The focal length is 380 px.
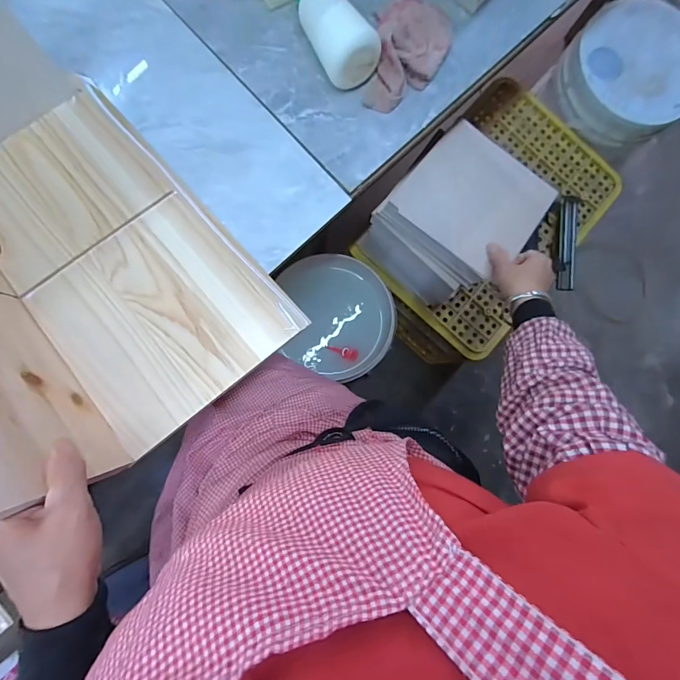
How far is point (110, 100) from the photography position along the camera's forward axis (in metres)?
0.431

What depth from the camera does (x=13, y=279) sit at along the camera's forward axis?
15.58 inches

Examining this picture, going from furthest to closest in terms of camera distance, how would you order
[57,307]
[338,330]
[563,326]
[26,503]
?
[338,330]
[563,326]
[57,307]
[26,503]

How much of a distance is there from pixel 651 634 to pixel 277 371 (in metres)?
0.474

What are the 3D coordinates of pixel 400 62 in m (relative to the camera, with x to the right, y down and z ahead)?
(0.070, -0.319, 0.435)

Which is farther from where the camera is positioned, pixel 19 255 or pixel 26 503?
pixel 19 255

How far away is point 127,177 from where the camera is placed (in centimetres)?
40.9

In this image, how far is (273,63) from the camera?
17.71 inches

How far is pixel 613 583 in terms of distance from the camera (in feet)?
0.504

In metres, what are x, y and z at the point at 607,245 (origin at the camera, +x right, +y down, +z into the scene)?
(0.924, -0.328, 1.293)

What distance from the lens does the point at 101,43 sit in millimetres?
445

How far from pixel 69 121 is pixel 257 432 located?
1.320 ft

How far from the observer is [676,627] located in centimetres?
13.5

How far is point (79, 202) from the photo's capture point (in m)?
0.405

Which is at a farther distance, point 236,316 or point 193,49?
point 193,49

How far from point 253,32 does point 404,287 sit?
0.508 meters

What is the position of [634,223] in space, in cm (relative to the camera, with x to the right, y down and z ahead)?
(98.7, -39.1, 124.9)

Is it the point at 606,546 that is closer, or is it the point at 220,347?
the point at 606,546

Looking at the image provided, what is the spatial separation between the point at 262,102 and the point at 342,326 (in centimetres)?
46.5

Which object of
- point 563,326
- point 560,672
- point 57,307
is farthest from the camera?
point 563,326

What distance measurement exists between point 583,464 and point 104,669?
1.013 ft

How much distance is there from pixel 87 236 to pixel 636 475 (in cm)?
51.6

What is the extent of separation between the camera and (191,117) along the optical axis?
0.442m
